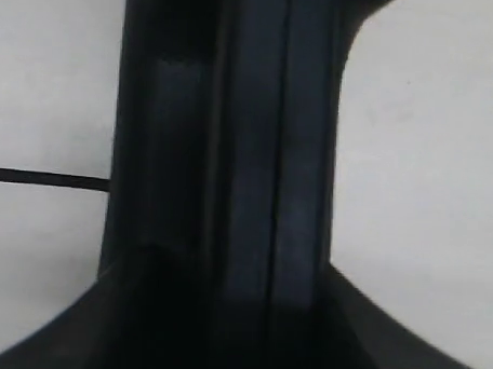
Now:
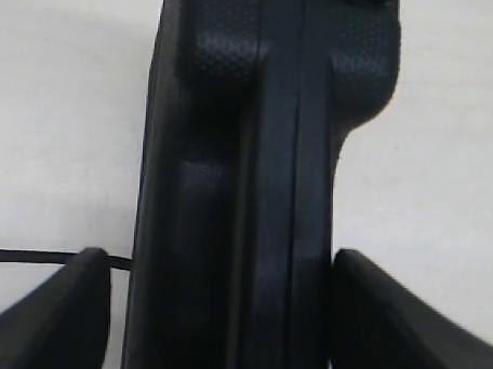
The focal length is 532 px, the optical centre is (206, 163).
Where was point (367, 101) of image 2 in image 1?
moved
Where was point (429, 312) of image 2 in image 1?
on the gripper
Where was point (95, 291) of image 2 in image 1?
on the gripper
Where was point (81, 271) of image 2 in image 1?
on the gripper
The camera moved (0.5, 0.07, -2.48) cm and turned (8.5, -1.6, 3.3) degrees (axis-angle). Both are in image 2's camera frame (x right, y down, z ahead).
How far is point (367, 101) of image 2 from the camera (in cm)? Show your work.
Match in image 1: it moved, so can't triangulate
Estimated depth ~ 12.2 cm
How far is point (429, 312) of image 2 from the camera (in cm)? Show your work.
Match in image 1: it moves with the camera, so can't triangulate
Estimated depth ~ 8.9 cm
